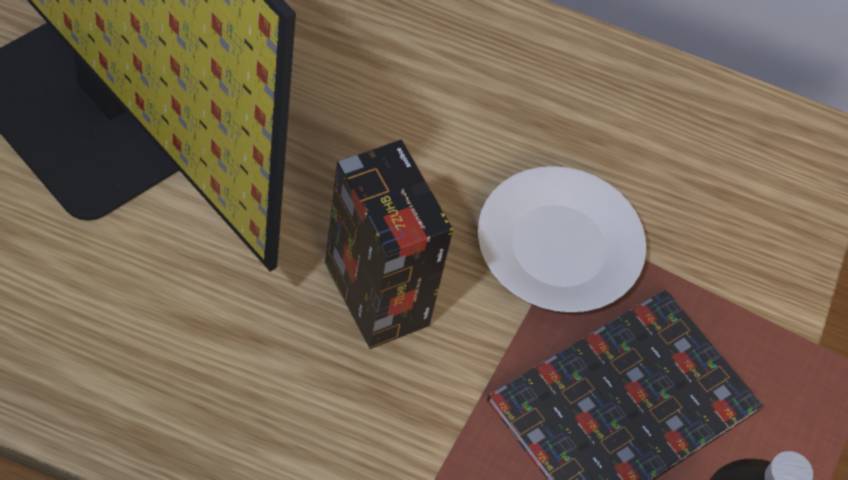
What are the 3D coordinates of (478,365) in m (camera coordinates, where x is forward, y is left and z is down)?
(1.519, -0.050, 0.116)

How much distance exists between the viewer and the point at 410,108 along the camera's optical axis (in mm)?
1663

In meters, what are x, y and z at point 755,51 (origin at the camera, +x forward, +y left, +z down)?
(1.887, -0.381, -0.217)

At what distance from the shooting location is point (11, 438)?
1.43 meters

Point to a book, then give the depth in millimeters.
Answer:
(626, 398), 1503 millimeters

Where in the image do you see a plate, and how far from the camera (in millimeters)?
(562, 239), 1596 millimeters

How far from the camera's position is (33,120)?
1.59 m

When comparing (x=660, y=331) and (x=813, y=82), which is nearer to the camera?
(x=660, y=331)

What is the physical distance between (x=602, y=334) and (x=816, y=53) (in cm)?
51.6

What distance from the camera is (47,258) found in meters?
1.53

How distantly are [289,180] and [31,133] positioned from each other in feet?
0.83

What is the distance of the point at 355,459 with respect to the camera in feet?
4.78

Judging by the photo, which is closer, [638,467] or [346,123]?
[638,467]

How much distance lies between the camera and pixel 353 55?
5.544 ft

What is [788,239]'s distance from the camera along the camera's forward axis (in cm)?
163.2

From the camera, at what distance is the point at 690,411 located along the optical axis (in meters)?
1.50

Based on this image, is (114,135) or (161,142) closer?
(161,142)

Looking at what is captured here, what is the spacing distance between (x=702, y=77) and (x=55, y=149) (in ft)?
2.20

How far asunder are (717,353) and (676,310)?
5.7cm
